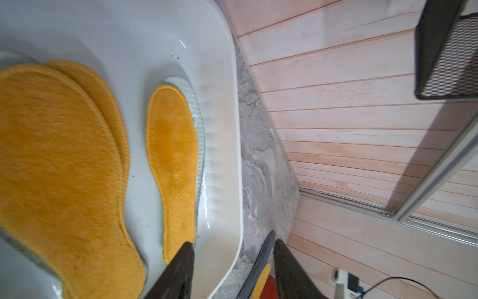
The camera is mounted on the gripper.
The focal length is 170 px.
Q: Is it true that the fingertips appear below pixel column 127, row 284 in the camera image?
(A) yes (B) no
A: (B) no
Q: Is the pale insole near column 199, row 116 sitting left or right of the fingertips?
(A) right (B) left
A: (B) left
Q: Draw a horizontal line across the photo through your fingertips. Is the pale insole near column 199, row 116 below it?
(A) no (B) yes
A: (A) no
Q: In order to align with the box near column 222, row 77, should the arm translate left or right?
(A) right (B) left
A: (B) left
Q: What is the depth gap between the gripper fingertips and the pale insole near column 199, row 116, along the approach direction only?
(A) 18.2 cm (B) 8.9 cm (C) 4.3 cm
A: (A) 18.2 cm
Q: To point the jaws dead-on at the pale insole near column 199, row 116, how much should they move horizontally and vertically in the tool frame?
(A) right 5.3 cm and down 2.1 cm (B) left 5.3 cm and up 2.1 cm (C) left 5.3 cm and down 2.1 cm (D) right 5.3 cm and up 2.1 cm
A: (B) left 5.3 cm and up 2.1 cm
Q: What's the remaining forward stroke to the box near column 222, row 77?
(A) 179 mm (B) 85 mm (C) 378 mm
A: (A) 179 mm
